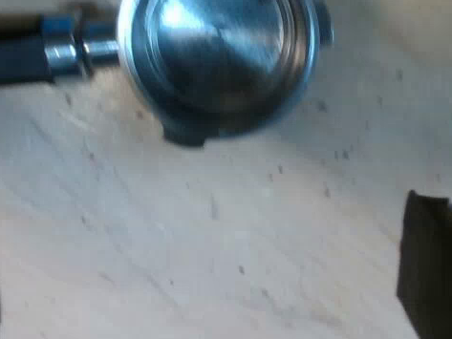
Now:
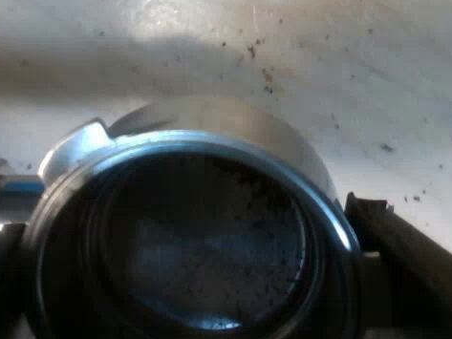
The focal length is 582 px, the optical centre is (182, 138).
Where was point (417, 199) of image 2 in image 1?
[343, 154]
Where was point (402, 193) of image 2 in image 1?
[332, 149]
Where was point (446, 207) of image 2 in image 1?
[367, 162]
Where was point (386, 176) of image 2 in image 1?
[319, 133]
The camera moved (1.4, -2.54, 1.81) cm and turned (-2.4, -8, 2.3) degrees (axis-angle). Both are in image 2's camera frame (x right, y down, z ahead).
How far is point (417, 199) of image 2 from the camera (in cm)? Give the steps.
Match in image 1: (343, 154)
Lens distortion: small
With the camera's turn undone = (343, 154) rotated by (2.4, 8, -2.3) degrees = (435, 121)
Disparity in y = 121 - 199 = -78 px
Pixels from centre = 121 - 138 = -17 px
Depth = (focal length · move down - pixels from centre · move ahead) / disparity = (582 · (-2.54) - (-17) · 1.81) / (-78) = (-1478.28 - (-30.77)) / (-78) = -1447.51 / (-78) = 18.6 cm
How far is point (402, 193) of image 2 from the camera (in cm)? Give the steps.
Match in image 1: (332, 149)
Lens distortion: small
With the camera's turn undone = (332, 149) rotated by (2.4, 8, -2.3) degrees = (422, 117)
Disparity in y = 117 - 193 = -76 px
Pixels from centre = 117 - 138 = -21 px
Depth = (focal length · move down - pixels from centre · move ahead) / disparity = (582 · (-2.54) - (-21) · 1.81) / (-76) = (-1478.28 - (-38.01)) / (-76) = -1440.27 / (-76) = 19.0 cm
